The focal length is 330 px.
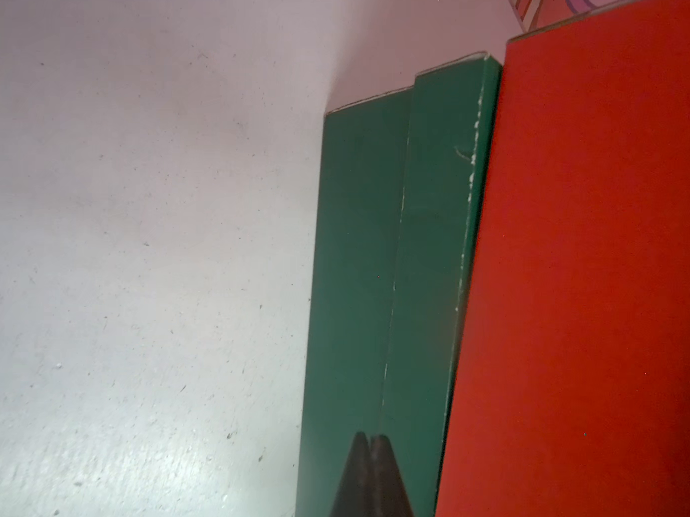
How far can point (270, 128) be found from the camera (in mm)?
203

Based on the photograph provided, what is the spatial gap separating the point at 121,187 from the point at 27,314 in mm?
62

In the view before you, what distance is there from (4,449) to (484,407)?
0.202 m

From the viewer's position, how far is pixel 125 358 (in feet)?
0.559

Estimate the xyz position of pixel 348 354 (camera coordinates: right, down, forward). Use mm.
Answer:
(3, 55, 205)

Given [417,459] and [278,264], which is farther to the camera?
[278,264]

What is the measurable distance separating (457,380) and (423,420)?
30mm

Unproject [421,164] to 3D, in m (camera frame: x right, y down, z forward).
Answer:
(0.038, -0.043, 0.163)

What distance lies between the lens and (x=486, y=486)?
0.439 feet

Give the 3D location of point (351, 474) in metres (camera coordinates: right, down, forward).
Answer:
(0.002, 0.047, 0.076)

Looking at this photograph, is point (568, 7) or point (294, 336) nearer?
point (294, 336)

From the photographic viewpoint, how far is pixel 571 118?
4.66 inches

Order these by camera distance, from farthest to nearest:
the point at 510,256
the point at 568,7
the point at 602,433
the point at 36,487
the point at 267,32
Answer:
the point at 568,7
the point at 267,32
the point at 36,487
the point at 510,256
the point at 602,433

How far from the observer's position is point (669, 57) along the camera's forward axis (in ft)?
0.323

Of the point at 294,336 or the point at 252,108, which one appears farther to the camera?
the point at 294,336

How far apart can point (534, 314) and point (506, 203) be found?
43 millimetres

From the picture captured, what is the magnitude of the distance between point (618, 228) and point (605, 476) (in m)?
0.077

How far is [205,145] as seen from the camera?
0.597 ft

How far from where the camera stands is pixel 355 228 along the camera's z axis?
0.201m

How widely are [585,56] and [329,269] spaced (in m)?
0.160

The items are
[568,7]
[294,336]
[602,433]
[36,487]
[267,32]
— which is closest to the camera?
[602,433]

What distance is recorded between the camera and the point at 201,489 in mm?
202

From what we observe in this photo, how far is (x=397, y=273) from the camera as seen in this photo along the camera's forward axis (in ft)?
0.575
